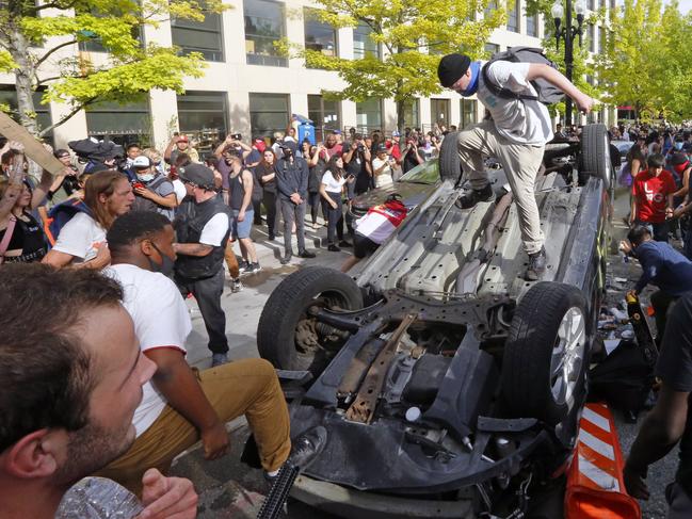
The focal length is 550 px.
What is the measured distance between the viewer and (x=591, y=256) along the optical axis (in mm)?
4004

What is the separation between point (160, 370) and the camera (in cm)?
216

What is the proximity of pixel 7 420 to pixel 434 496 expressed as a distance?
7.10 ft

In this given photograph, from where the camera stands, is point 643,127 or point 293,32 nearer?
point 293,32

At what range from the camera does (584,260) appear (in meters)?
3.93

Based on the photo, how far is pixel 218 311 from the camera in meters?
4.82

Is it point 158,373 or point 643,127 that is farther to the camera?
point 643,127

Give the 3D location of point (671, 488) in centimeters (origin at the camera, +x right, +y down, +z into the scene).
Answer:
(115, 81, 195)

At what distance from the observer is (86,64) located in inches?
448

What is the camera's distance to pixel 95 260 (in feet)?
12.3

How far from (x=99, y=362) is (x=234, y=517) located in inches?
95.9

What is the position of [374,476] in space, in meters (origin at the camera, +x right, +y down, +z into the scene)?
(0.14, 1.02, 2.59)

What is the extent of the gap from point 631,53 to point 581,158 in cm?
2878

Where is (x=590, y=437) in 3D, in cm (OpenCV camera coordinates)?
(147, 107, 332)

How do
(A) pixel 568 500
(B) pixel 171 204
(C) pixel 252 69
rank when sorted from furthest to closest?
1. (C) pixel 252 69
2. (B) pixel 171 204
3. (A) pixel 568 500

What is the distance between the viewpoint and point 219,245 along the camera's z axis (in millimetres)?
4578

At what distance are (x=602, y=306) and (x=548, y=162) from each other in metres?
1.66

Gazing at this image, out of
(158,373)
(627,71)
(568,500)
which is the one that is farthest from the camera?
(627,71)

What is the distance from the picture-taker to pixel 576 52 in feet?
75.5

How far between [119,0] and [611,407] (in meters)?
10.6

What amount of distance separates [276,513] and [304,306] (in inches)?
66.1

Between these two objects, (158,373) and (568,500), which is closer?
(158,373)

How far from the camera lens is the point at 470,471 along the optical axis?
2.47 meters
